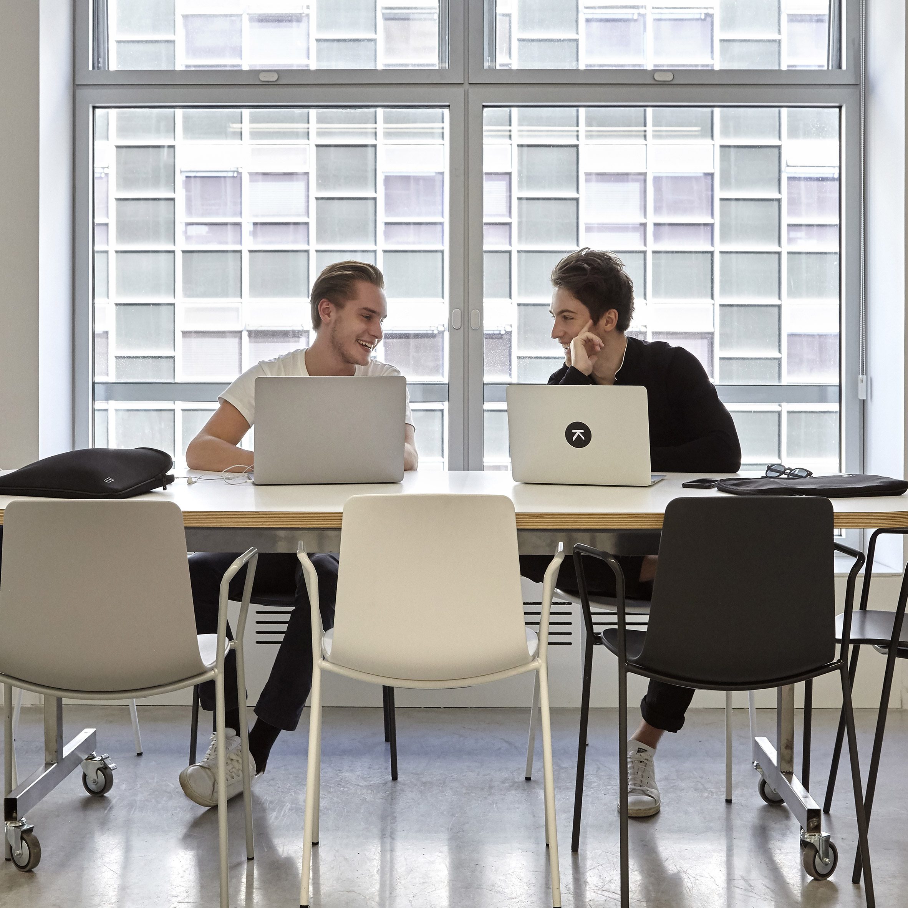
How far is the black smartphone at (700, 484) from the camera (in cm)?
463.2
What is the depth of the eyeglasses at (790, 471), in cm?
464.0
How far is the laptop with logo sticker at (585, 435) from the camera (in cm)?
463.7
